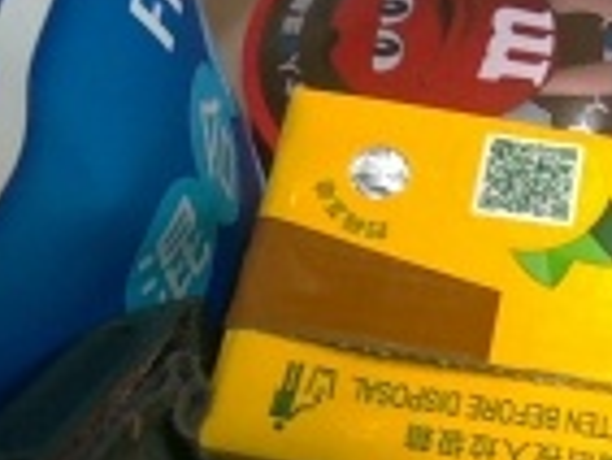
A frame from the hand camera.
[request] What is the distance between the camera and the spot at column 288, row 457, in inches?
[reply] About 3.0 in.
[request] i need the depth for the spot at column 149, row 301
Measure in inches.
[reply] About 3.3 in.
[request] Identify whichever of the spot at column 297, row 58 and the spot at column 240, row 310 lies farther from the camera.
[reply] The spot at column 297, row 58.
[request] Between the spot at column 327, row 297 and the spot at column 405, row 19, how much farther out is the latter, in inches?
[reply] About 2.3 in.
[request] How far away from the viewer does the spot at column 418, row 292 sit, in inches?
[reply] About 3.4 in.
